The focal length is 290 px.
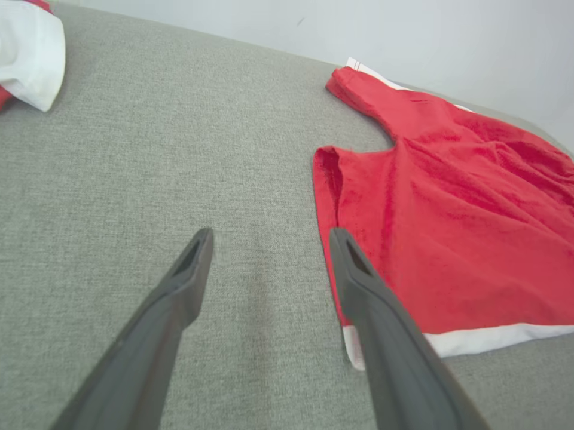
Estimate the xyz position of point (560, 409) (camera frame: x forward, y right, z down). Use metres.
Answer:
(0.195, 0.179, 0.128)

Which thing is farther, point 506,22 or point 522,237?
point 506,22

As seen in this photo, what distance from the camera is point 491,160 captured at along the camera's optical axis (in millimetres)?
308

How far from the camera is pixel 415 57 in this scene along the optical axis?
0.616 m

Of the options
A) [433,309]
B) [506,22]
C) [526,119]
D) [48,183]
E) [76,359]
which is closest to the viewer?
[76,359]

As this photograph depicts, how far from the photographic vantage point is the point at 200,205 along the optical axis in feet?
0.534

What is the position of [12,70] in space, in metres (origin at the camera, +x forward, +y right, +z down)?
(0.151, -0.159, -0.084)

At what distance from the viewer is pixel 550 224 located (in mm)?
262

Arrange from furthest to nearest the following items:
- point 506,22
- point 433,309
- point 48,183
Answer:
1. point 506,22
2. point 433,309
3. point 48,183

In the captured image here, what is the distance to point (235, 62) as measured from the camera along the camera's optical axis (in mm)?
285

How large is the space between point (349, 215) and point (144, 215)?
12.3 cm

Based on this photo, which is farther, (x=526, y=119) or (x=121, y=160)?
(x=526, y=119)

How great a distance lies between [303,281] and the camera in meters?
0.161

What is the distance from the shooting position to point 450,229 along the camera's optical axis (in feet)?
0.731

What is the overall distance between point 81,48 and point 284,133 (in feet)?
0.594

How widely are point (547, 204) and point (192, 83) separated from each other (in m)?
0.335

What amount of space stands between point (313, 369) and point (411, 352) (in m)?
0.089

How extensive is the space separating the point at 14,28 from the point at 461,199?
0.342 m

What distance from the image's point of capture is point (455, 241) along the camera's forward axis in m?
0.219

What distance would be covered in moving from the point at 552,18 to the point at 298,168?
2.596 feet

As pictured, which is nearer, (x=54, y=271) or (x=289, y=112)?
(x=54, y=271)

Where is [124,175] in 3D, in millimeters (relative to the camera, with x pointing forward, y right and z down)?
(157, -91, -22)

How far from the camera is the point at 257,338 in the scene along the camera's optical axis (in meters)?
0.138
